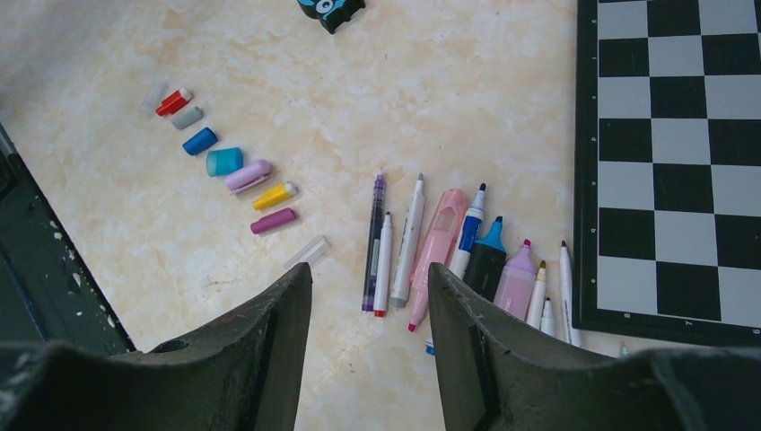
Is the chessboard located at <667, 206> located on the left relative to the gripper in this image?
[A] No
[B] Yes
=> A
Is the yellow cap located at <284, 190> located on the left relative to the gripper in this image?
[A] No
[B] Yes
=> B
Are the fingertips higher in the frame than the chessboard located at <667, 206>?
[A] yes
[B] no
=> B
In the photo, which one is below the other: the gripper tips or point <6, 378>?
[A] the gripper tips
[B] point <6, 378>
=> B
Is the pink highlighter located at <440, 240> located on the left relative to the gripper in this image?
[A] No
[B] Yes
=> A
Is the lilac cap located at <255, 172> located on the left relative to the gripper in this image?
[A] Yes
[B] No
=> A
